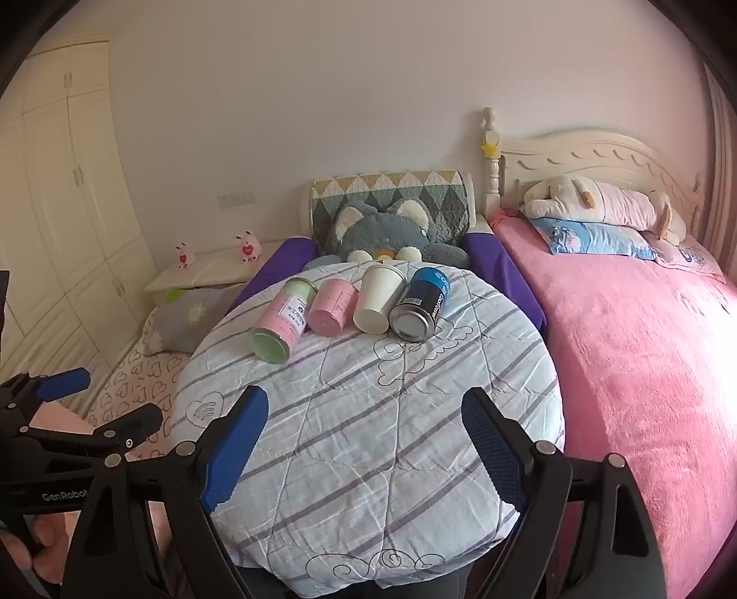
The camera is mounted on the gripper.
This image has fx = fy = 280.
Which object has the greater depth, the surface at (156, 168) or the surface at (211, 373)? Format: JSON -> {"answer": "surface at (156, 168)"}
Next, the distance between the surface at (163, 326) and the surface at (322, 136). [centimetres] Format: JSON -> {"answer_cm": 116.4}
the surface at (529, 463) vs the surface at (322, 136), which is further away
Format: JSON -> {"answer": "surface at (322, 136)"}
What distance is the surface at (223, 279) from the camera at, in centimetres? Format: JSON -> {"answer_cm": 124.4}
How far from the camera would you say the surface at (163, 326) is, in centimetres? Format: JSON -> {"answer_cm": 111.1}
